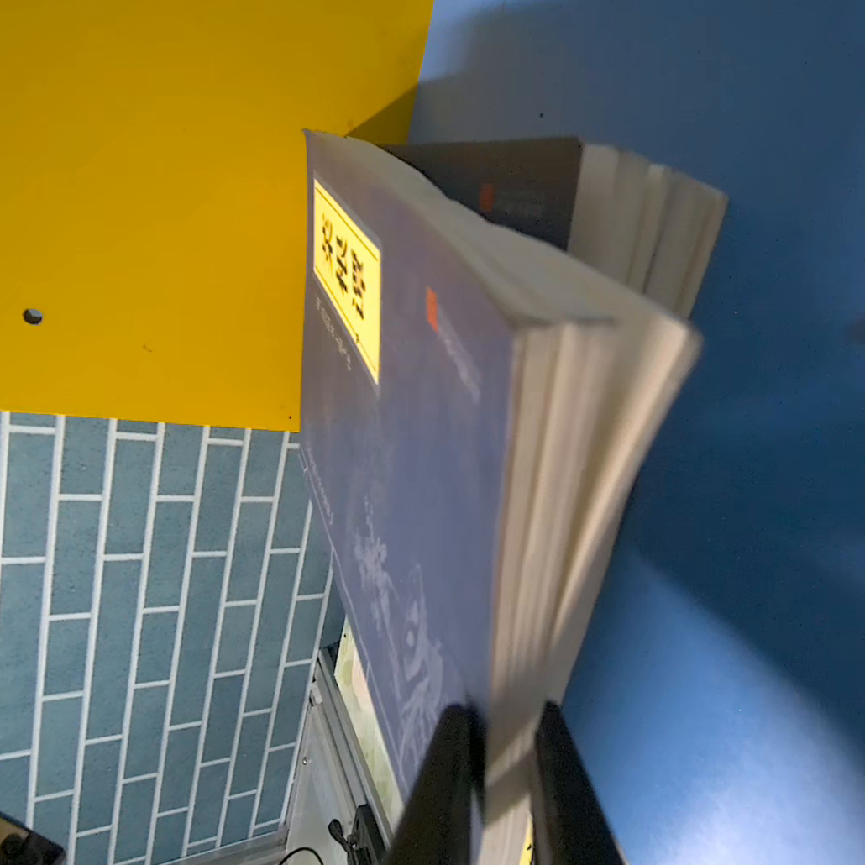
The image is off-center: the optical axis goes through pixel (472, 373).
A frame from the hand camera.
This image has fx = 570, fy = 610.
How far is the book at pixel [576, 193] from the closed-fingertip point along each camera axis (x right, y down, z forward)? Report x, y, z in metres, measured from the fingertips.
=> (0.015, -0.084, 0.000)
